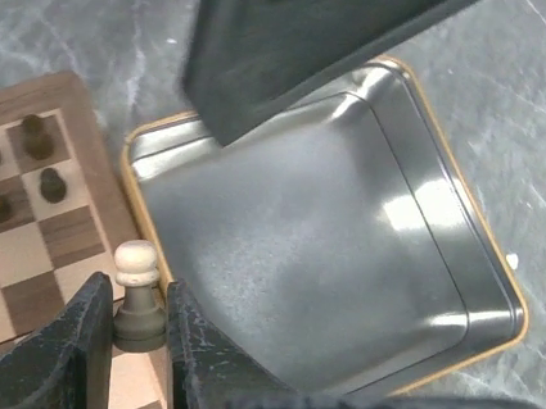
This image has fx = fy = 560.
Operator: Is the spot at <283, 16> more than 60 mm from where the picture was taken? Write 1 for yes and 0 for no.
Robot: 1
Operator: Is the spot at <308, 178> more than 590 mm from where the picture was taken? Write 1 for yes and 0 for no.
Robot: 0
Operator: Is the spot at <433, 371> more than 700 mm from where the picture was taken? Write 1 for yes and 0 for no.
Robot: 0
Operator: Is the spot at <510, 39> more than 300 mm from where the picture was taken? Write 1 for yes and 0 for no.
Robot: 1
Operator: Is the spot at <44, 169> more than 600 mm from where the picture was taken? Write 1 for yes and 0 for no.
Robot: 0
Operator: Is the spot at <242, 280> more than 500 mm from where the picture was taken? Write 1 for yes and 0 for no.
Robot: 0
